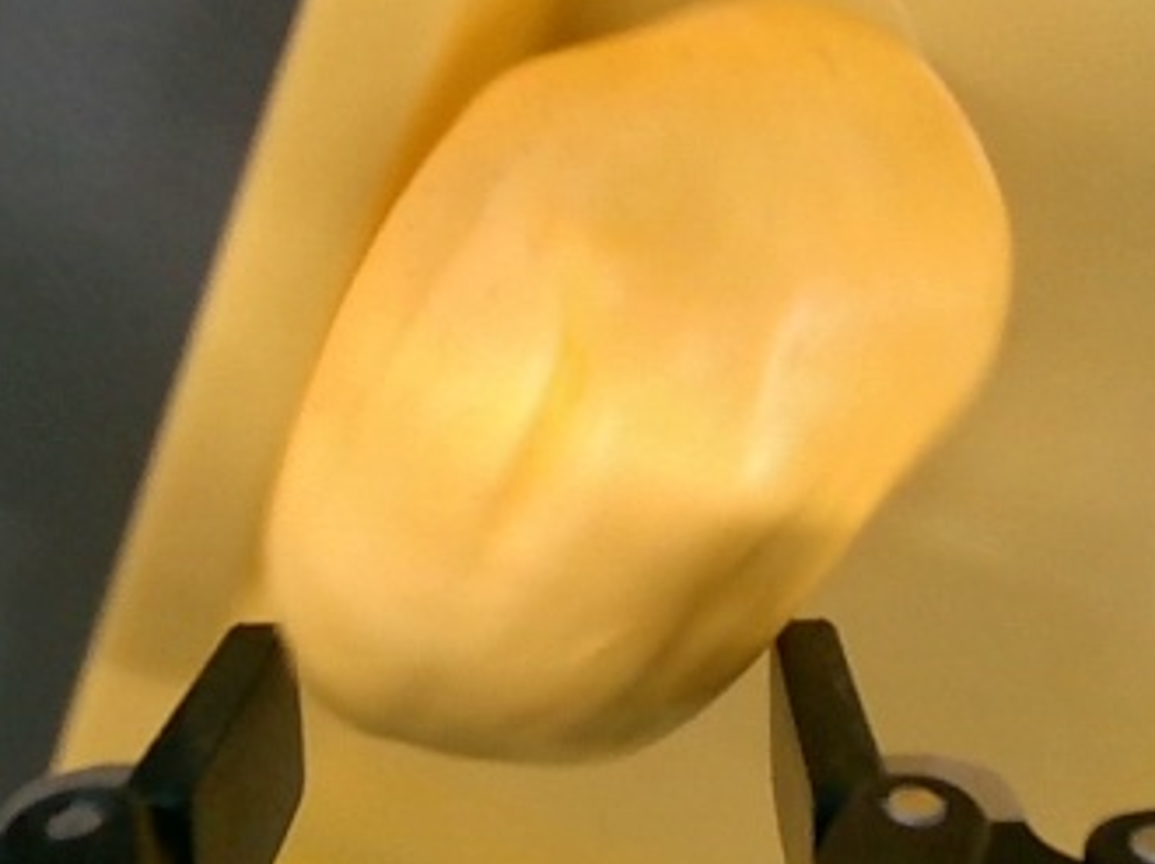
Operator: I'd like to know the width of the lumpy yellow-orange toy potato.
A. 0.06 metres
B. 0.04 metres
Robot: A
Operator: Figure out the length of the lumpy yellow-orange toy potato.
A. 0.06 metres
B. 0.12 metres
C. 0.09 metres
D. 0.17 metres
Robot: C
